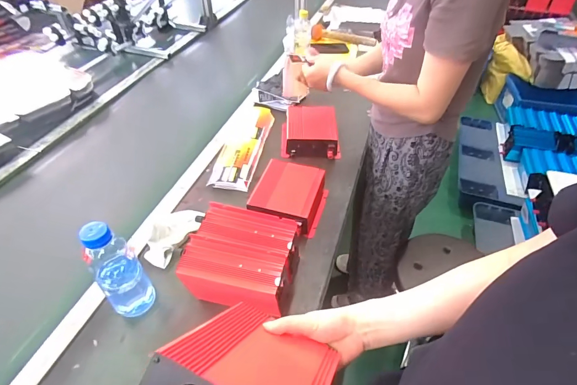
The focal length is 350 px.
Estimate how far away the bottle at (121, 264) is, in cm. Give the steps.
Endpoints: (88, 222), (143, 315)
Actual size ≈ 18.3 cm
Apparent size = √((143 − 88)² + (315 − 222)²) = 108 px
Depth = focal length × actual size ÷ apparent size = 350 × 18.3 ÷ 108 = 59.3 cm
